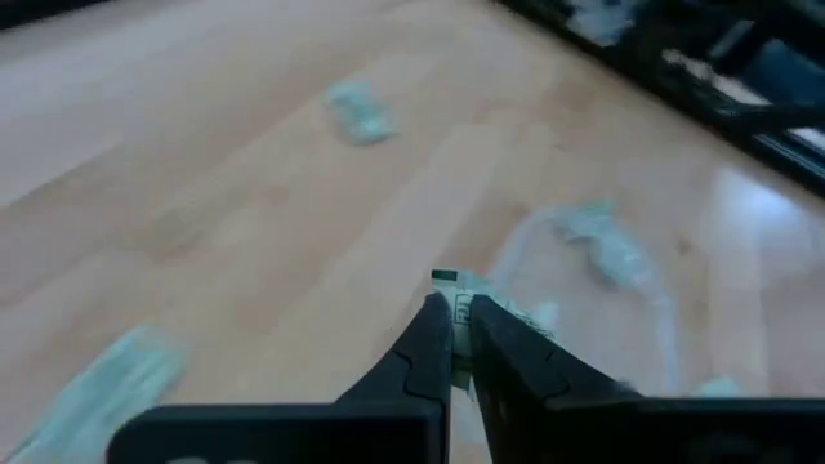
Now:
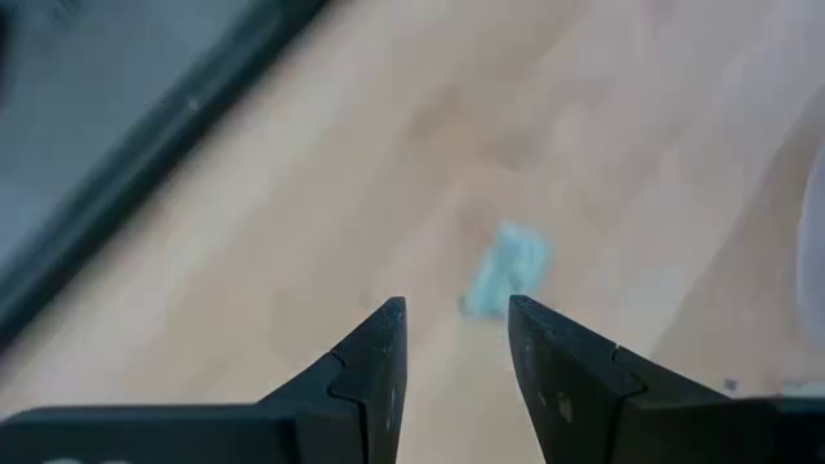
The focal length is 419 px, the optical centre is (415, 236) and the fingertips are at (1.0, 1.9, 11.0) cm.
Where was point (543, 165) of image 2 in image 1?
[204, 258]
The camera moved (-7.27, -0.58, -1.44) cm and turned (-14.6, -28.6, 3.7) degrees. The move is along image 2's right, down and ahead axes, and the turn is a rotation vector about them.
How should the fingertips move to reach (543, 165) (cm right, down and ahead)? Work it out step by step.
Same point in image 1: (204, 258)
Lens distortion: small
Corrected for the turn = (204, 258) rotated by (14.6, 28.6, -3.7) degrees = (426, 157)
Disparity in x = 426 − 543 = -117 px
Pixels from centre = 426 − 415 = 11 px
Depth = (focal length × move right − pixels from centre × move ahead) ÷ disparity = (419 × (-7.27) − 11 × (-1.44)) ÷ (-117) = (-3046.13 − (-15.84)) ÷ (-117) = -3030.29 ÷ (-117) = 25.9 cm
Right of the camera = (x − centre x) × depth ÷ focal length = (543 − 415) × 25.9 ÷ 419 = 7.9 cm
Down from the camera = (y − centre y) × depth ÷ focal length = (165 − 236) × 25.9 ÷ 419 = -4.4 cm
From the fingertips = (right, down, depth) − fingertips = (7.9, -4.4, 25.9) − (1.0, 1.9, 11.0) = (6.9, -6.3, 14.9) cm
If I closed now, would that point be between the fingertips? no
